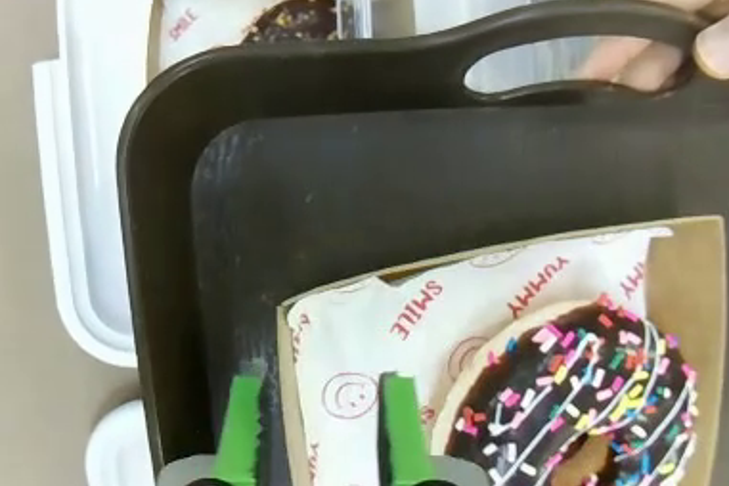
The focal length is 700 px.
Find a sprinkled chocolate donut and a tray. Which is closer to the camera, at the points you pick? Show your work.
Sprinkled chocolate donut: pixel (305, 16), depth ≈ 37.0 cm
Tray: pixel (284, 171), depth ≈ 20.3 cm
Comparison: 20.3 < 37.0
Closer to the camera: tray
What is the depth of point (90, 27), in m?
0.372
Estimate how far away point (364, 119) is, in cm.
20.3
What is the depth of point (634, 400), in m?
0.189
